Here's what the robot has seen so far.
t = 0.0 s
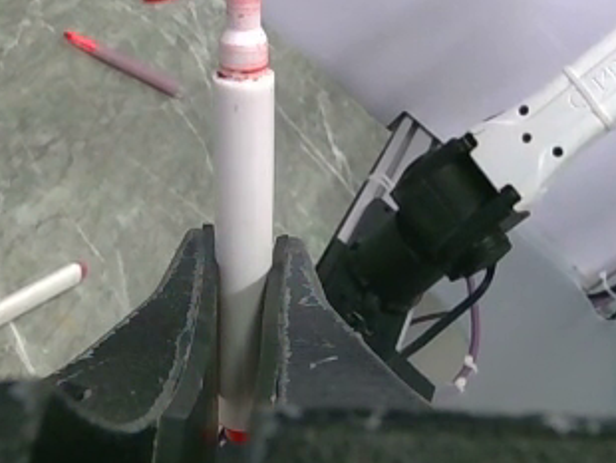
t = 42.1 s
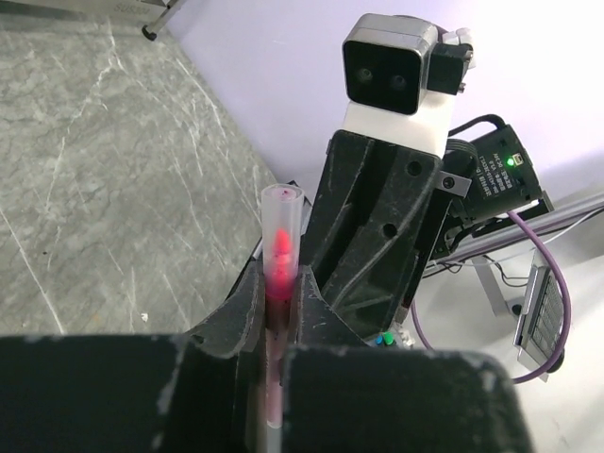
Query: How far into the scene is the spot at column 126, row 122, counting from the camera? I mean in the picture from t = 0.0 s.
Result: 0.580 meters
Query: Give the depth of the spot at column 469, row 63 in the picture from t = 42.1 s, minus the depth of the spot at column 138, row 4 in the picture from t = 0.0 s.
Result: -0.510 meters
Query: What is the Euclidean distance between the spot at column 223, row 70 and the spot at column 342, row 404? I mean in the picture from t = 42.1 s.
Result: 0.756 meters
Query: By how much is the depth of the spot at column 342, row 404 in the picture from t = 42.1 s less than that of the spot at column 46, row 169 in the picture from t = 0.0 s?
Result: 0.472 meters
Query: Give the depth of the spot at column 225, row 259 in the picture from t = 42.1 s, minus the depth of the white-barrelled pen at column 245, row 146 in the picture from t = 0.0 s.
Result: 0.415 meters
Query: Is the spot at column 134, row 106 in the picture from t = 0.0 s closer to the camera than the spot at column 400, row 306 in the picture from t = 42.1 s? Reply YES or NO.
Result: NO
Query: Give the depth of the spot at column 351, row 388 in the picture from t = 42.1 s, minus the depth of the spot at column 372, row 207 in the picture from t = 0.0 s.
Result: -0.676 meters
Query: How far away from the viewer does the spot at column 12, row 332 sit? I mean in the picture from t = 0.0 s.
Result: 0.421 meters
